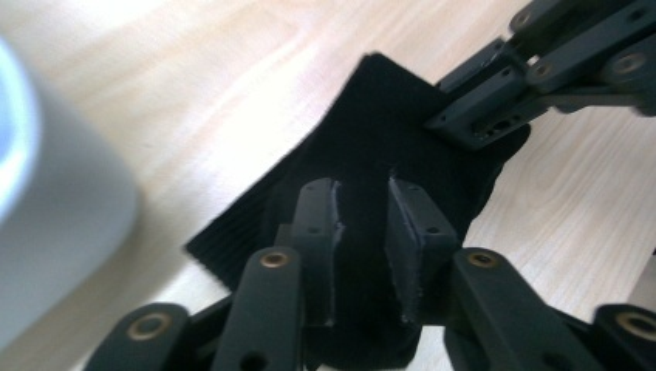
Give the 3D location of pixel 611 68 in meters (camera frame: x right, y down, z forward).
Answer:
(0.075, -0.031, 0.088)

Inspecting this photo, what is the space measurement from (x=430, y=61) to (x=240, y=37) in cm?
10.9

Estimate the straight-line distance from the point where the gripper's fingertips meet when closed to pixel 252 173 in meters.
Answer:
0.07

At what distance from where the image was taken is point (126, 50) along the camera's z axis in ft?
0.55

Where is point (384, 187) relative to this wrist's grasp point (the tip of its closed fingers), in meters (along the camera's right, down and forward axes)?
(0.014, -0.007, 0.026)

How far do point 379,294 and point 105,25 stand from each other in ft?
0.60

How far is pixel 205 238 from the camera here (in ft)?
0.45

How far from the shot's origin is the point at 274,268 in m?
0.07

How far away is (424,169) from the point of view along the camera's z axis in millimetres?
142

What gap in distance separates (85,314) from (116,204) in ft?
0.17

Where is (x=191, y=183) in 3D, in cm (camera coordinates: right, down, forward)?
(-6.4, -0.1, 15.7)

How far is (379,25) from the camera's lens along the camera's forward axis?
7.77 inches

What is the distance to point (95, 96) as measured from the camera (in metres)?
0.16

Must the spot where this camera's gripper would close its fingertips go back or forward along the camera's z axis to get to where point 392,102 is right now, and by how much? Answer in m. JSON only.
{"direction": "forward", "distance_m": 0.027}

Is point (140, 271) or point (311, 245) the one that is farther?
point (140, 271)

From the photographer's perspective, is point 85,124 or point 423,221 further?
point 85,124

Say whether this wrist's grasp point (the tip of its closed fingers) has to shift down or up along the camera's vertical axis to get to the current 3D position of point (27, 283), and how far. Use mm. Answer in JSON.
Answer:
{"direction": "down", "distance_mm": 22}

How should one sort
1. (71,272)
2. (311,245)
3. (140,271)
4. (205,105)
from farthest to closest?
(205,105)
(140,271)
(71,272)
(311,245)

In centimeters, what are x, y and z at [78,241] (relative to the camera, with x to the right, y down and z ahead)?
(-8.3, 1.9, 11.0)

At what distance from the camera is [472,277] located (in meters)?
0.06

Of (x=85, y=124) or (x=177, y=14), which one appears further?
(x=177, y=14)

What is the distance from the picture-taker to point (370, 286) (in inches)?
4.36

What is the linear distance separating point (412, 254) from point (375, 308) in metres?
0.04

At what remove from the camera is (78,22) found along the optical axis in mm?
165

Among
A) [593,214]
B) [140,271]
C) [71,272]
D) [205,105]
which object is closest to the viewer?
[71,272]

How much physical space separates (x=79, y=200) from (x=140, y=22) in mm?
116

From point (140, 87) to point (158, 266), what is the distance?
87mm
